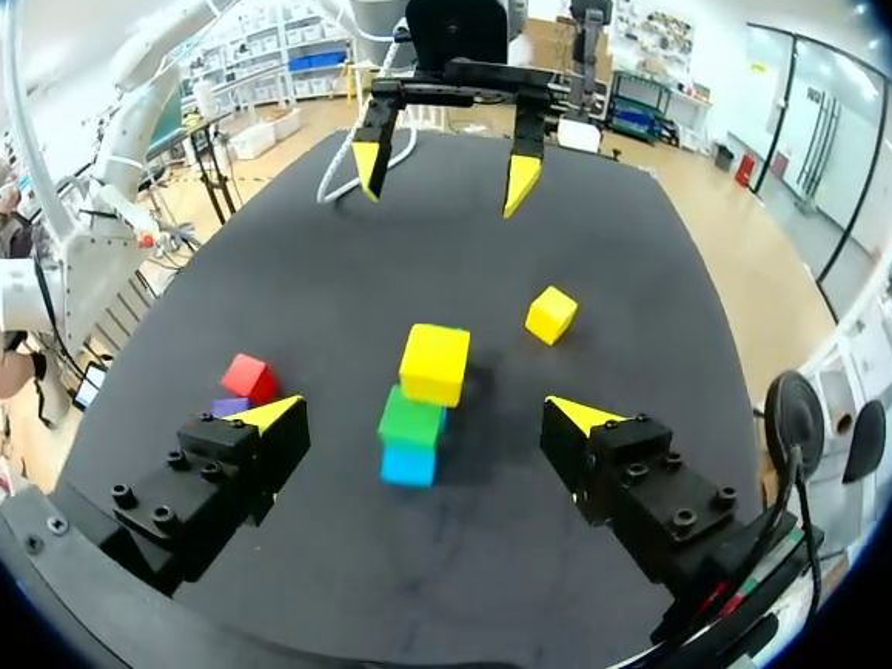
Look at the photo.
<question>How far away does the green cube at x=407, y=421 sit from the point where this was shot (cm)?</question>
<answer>I'd estimate 16.2 cm.</answer>
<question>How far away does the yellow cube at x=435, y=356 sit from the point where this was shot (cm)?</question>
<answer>I'd estimate 15.7 cm.</answer>
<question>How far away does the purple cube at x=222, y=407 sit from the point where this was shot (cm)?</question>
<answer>I'd estimate 18.6 cm.</answer>
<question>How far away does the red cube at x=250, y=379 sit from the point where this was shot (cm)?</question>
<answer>I'd estimate 20.4 cm.</answer>
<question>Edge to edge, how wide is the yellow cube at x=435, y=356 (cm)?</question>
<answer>3.0 cm wide.</answer>
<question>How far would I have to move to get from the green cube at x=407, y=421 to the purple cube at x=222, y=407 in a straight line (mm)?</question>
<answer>It's about 141 mm.</answer>
